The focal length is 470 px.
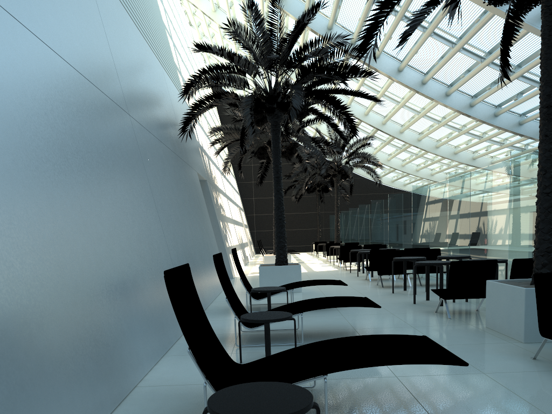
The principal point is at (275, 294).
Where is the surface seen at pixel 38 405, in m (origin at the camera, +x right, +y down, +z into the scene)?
(-1.41, 0.65, 2.78)

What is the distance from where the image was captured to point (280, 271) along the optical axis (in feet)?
36.3

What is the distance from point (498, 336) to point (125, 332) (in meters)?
4.44

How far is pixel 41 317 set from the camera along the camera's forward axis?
3.07 meters

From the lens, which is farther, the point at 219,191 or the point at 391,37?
the point at 219,191

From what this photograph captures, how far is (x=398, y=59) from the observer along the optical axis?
16.7m

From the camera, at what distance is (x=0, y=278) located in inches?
108

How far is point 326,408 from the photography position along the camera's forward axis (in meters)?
3.22

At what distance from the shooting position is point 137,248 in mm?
5611

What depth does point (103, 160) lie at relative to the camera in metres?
5.18

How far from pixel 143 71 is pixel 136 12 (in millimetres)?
1990

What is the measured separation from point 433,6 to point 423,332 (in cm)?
493

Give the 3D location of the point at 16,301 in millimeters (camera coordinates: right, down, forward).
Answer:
(-1566, 43, 2841)

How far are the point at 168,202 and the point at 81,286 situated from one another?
4.62 meters

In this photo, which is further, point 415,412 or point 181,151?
point 181,151

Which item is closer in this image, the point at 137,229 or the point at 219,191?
the point at 137,229

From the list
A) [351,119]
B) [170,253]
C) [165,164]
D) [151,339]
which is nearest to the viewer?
[151,339]

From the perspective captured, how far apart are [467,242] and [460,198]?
1.04 metres

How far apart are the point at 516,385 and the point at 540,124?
3.56 meters

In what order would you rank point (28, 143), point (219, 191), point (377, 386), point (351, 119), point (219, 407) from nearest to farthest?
point (219, 407) → point (28, 143) → point (377, 386) → point (351, 119) → point (219, 191)

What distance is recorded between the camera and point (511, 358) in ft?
16.0

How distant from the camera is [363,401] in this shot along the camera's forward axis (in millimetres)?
3801

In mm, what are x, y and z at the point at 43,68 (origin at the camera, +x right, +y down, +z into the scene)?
(-2069, -2008, 4180)
